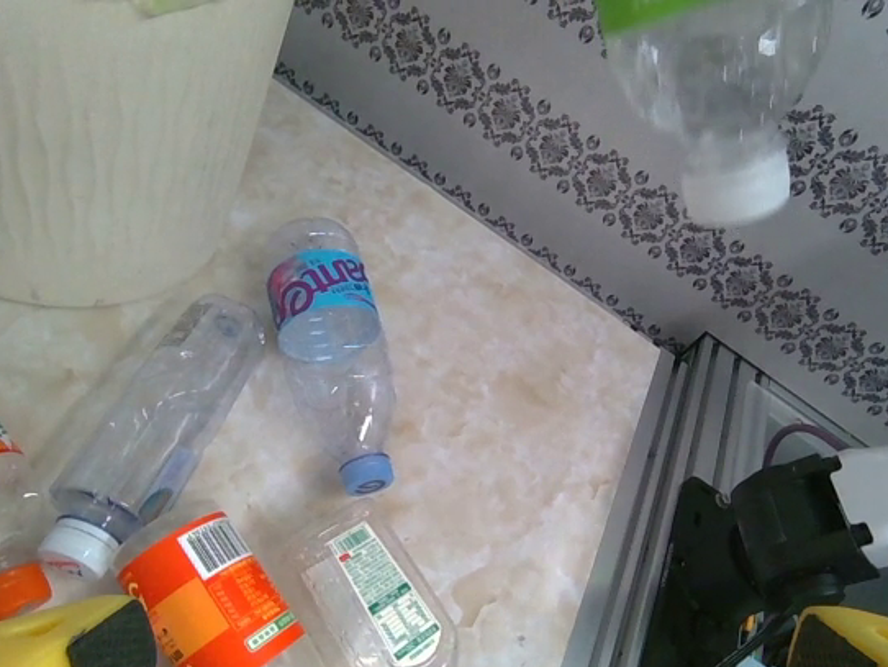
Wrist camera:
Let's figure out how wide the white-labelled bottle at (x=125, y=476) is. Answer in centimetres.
5.6 cm, roughly.
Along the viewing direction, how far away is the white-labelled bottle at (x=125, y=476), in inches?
The camera is 12.8 in from the white-labelled bottle at (x=125, y=476).
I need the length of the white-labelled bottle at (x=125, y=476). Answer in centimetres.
around 18.3 cm
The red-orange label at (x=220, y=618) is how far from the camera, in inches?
11.6 in from the camera.
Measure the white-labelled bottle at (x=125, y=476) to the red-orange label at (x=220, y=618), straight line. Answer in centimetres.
It's about 9.2 cm.
